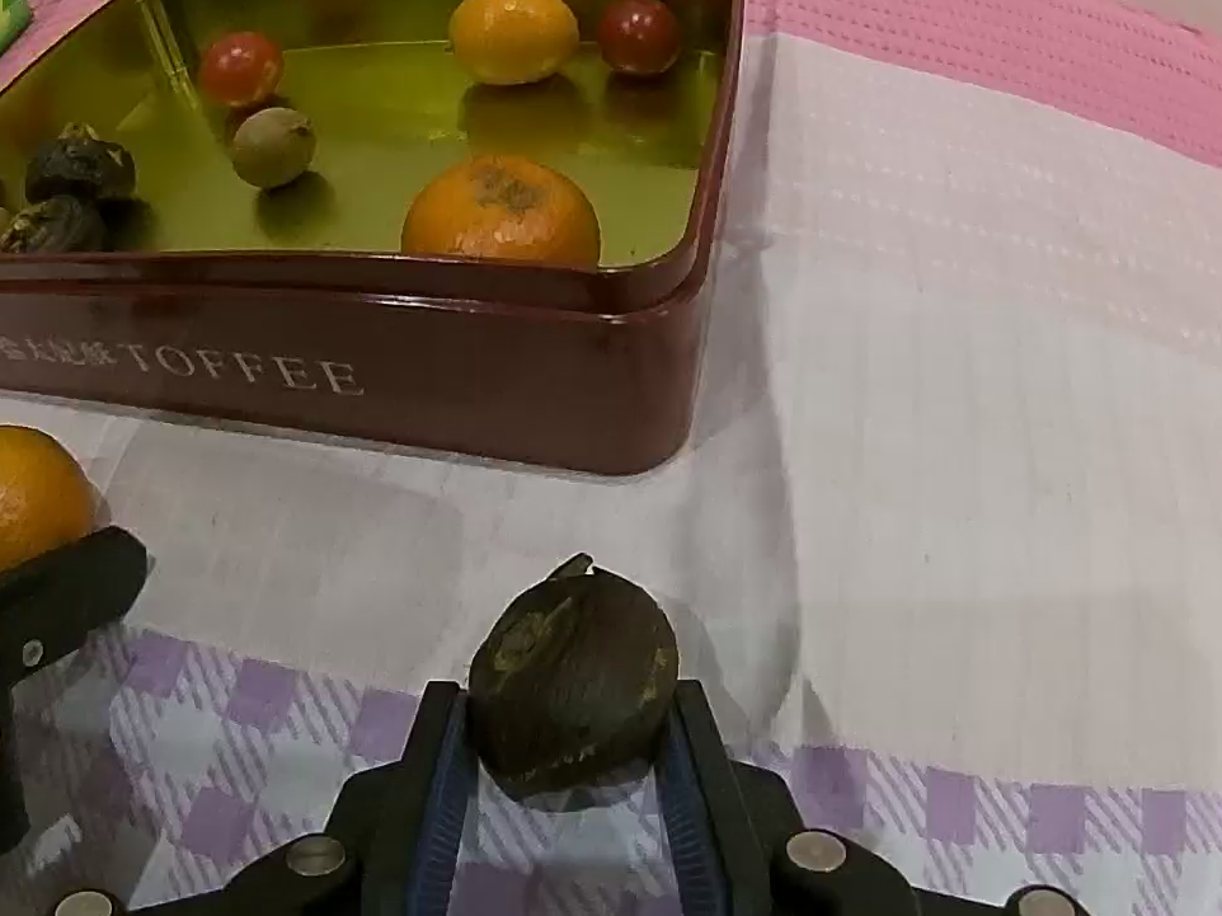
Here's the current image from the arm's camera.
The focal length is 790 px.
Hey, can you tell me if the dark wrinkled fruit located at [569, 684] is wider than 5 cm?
no
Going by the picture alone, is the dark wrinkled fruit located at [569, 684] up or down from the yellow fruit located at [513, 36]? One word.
down
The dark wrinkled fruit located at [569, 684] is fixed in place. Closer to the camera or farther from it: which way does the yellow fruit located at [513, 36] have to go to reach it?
closer
